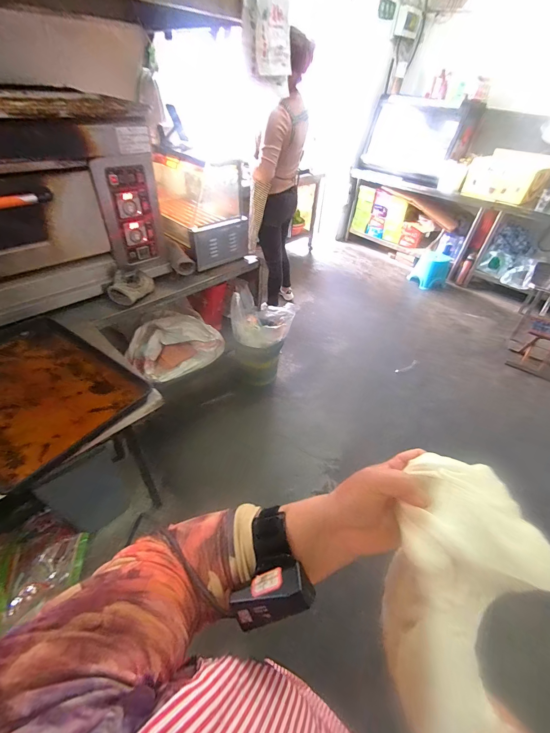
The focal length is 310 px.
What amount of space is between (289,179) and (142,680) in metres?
2.216

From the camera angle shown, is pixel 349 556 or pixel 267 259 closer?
pixel 349 556

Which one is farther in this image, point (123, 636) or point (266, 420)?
point (266, 420)

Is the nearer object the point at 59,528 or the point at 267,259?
the point at 59,528

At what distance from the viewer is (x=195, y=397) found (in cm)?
202.5

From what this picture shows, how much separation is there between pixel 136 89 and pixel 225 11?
3.578 feet

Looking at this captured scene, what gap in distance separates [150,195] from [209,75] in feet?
3.568

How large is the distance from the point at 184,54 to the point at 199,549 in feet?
8.015

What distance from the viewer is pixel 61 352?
106.9cm

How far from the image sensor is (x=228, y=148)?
2030 mm

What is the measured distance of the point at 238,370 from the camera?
6.491 ft

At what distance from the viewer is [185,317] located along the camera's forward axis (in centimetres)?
181.6

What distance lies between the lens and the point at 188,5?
3.373 feet

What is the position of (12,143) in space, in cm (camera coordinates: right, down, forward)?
(-81.4, -69.3, 96.0)

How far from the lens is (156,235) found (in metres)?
1.444

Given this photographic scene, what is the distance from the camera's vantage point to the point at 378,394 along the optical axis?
6.731 feet

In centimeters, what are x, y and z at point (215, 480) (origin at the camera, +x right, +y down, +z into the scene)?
(-36.3, 70.0, 189.9)

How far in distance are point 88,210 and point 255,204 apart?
107.0cm

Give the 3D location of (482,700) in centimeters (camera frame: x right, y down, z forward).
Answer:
(19.7, 31.6, 29.3)

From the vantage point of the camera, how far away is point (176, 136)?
1609mm

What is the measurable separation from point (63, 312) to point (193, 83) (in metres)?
1.605

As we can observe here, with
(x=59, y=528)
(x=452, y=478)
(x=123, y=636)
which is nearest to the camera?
(x=123, y=636)

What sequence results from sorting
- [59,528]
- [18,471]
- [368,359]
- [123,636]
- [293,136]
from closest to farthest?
[123,636]
[18,471]
[59,528]
[293,136]
[368,359]
